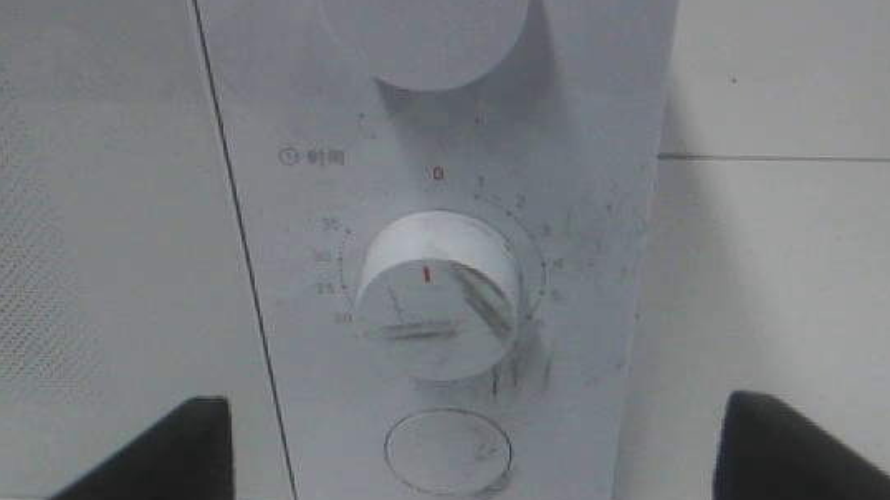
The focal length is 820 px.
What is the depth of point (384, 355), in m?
0.191
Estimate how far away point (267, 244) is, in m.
0.194
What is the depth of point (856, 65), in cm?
56.6
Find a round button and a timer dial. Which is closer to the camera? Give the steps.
Round button: pixel (445, 454), depth ≈ 23.2 cm
Timer dial: pixel (437, 297), depth ≈ 17.8 cm
Depths: 17.8 < 23.2
Closer: timer dial
